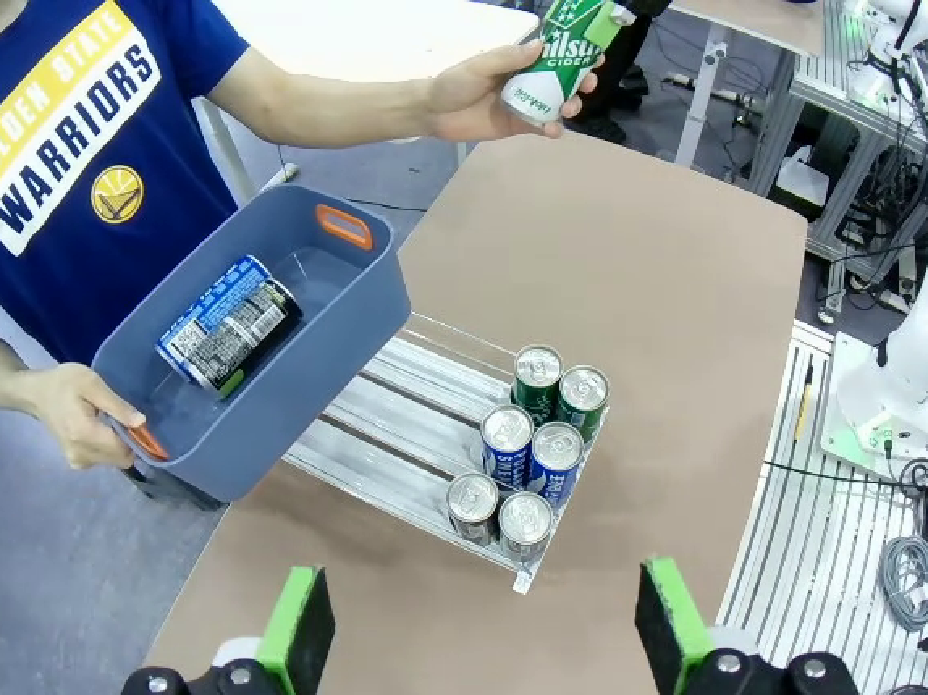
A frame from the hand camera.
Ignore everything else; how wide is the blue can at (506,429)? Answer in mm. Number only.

44

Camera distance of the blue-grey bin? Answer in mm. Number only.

586

